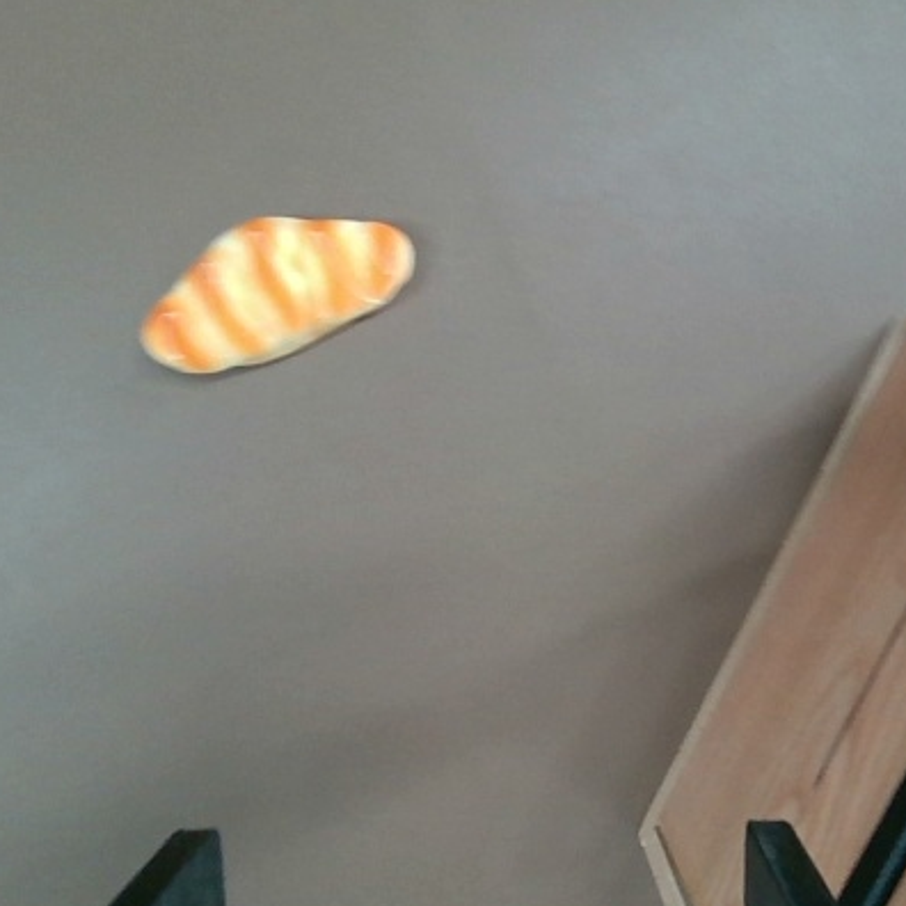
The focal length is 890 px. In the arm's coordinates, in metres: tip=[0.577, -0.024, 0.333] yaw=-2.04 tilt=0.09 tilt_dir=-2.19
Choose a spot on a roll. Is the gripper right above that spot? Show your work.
Roll: pixel (277, 293)
Where the gripper would land: (467, 504)
Offset right in the picture ≈ -0.088 m
Offset up in the picture ≈ 0.109 m
Picture right, in the arm's axes = (cos(yaw), sin(yaw)) = (cos(-2.04), sin(-2.04)) = (-0.452, -0.892)
Picture up, in the arm's axes = (-sin(yaw), cos(yaw)) = (0.892, -0.452)
Move = offset right × picture right + offset up × picture up = -0.088 × (-0.452, -0.892) + 0.109 × (0.892, -0.452) = (0.137, 0.029) m
Target = tip + move = (0.577, -0.024) + (0.137, 0.029) = (0.714, 0.005) m
Length of the move = √(0.137² + 0.029²) = 0.140 m
Lined up (within 0.02 m)? 0.140 ≥ 0.02, so no
